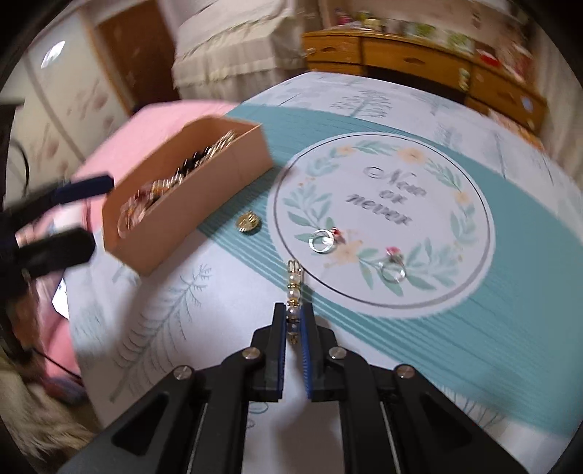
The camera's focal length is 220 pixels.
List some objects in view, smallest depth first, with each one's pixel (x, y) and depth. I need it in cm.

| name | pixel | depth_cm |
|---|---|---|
| silver ring | [327, 236] | 16.0 |
| tan open box | [167, 223] | 16.6 |
| gold pendant | [249, 221] | 17.7 |

